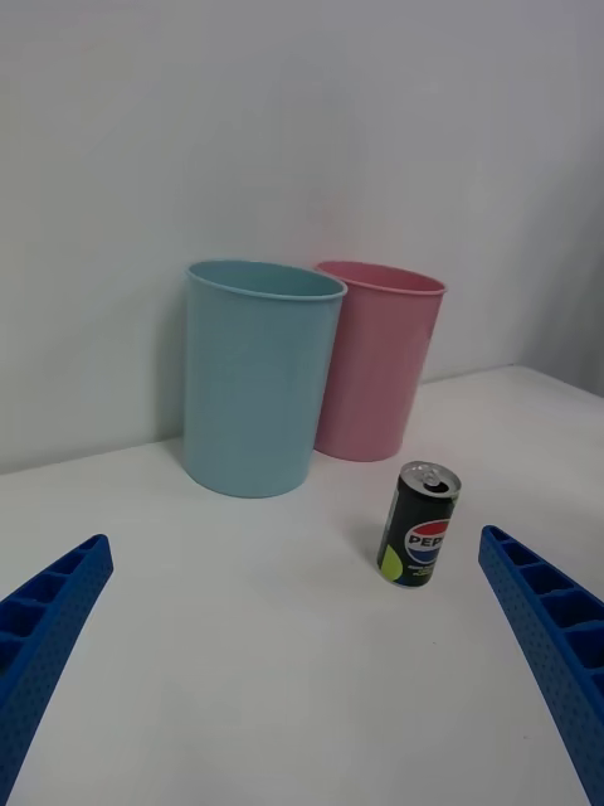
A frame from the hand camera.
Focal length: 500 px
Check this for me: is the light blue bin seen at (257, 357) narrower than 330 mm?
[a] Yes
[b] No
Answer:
a
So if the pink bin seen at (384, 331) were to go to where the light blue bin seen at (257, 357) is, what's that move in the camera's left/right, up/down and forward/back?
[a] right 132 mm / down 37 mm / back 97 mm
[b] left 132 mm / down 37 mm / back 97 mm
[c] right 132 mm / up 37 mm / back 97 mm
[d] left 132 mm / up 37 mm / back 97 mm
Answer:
b
